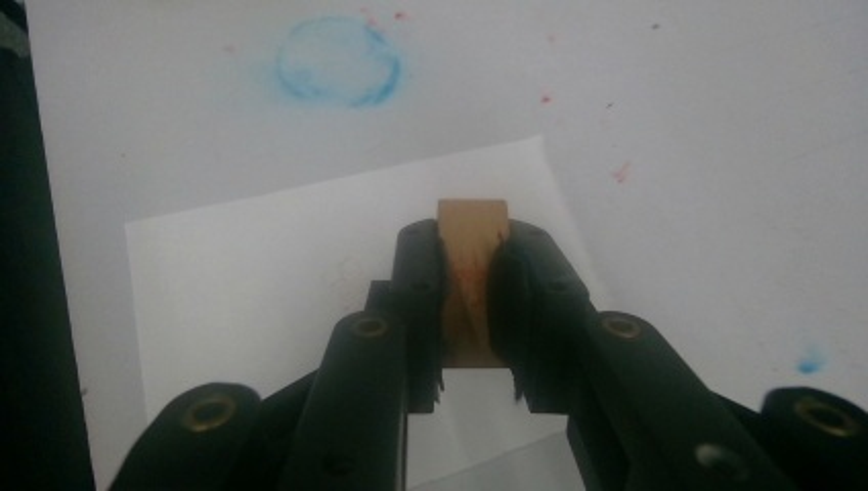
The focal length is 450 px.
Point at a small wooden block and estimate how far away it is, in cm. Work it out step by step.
Position in the image: (471, 219)
Opposite edges: (473, 201), (473, 367)
Span in pixels = 367 − 201 = 166 px
Real span ≈ 3.6 cm
Distance from the camera = focal length × real span / span in pixels = 450 × 3.6 / 166 = 9.8 cm
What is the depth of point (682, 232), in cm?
17.2
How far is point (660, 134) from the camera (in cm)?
18.7
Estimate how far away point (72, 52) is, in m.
0.163
